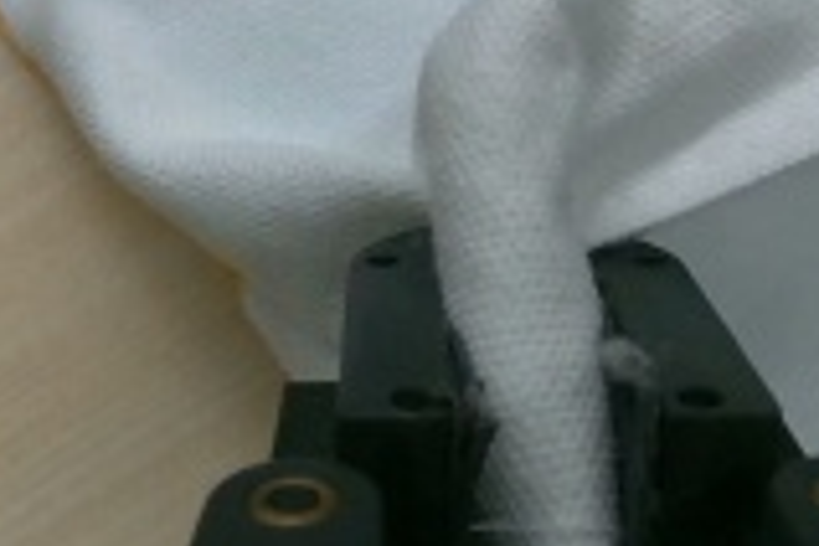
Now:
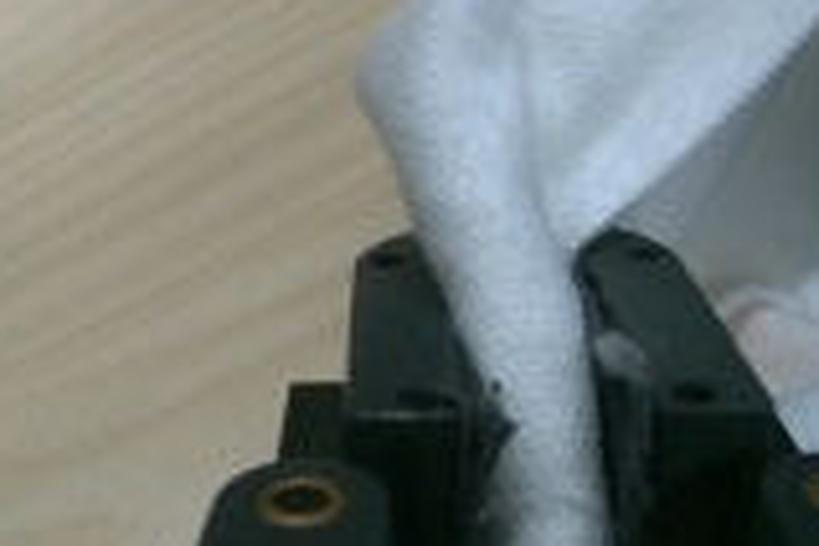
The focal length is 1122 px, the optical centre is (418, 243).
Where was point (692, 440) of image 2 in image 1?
on the gripper
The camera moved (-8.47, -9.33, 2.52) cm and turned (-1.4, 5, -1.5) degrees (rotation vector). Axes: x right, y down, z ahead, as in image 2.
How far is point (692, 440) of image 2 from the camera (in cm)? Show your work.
In image 1: it moves with the camera, so can't triangulate
Estimated depth ≈ 7.8 cm
